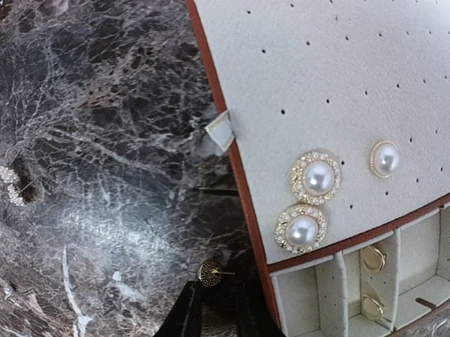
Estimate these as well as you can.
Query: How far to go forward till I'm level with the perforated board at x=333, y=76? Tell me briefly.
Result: Around 0.6 cm forward.
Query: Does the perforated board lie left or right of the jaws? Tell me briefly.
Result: Looks like right.
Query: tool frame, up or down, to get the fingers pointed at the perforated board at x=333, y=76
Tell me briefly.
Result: Shift up.
